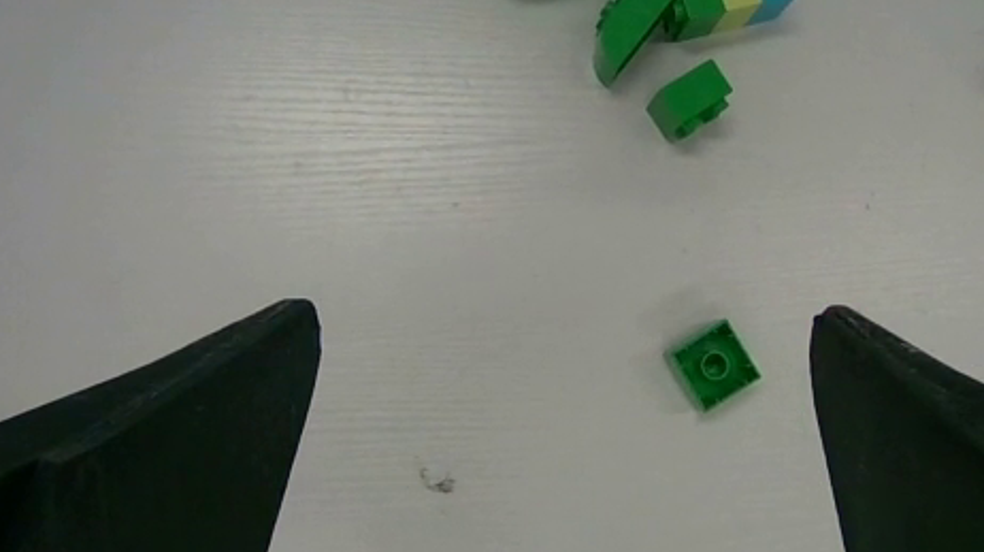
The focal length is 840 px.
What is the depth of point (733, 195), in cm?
41.7
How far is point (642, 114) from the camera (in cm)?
41.7
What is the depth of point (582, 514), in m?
0.39
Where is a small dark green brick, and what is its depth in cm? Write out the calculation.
Location: (712, 363)
Endpoints: (682, 384), (742, 348)
Apparent size = √((742 − 682)² + (384 − 348)²) = 70 px
Real size ≈ 3.4 cm
Distance from the camera = focal length × real size / apparent size = 840 × 3.4 / 70 = 40.8 cm
